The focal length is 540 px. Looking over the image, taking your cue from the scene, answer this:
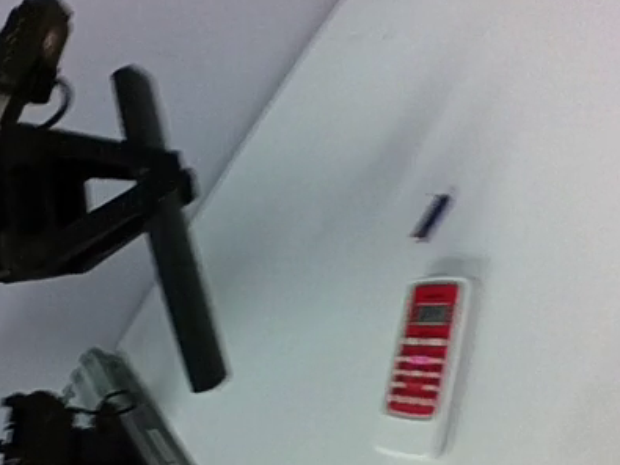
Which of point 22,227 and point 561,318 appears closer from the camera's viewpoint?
point 22,227

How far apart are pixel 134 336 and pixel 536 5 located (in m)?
0.62

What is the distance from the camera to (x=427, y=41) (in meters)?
0.56

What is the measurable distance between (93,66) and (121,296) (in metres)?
0.31

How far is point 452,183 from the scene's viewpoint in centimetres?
44.5

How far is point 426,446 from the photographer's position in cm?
32.8

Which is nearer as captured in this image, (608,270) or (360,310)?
(608,270)

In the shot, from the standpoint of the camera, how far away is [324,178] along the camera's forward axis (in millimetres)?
567

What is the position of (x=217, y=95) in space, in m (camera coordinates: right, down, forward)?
(-0.122, -0.185, 0.700)

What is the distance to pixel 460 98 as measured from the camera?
487 millimetres

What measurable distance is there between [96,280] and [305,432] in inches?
15.36

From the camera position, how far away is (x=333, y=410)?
0.41m

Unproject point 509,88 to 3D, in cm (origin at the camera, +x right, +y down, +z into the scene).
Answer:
(17.8, -13.0, 45.1)

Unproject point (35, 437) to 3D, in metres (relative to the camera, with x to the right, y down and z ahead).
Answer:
(-0.265, 0.194, 0.447)

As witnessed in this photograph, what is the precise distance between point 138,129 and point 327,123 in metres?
0.40

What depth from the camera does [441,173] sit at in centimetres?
46.0

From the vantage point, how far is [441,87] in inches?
20.17

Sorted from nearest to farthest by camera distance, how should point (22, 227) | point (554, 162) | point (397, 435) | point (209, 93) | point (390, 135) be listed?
point (22, 227), point (397, 435), point (554, 162), point (390, 135), point (209, 93)

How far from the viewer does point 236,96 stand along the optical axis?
716 millimetres

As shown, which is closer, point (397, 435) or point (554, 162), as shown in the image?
point (397, 435)

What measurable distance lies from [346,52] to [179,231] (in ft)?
1.64

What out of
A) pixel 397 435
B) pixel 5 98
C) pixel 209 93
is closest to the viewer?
pixel 5 98

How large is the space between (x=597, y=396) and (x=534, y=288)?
0.09 metres
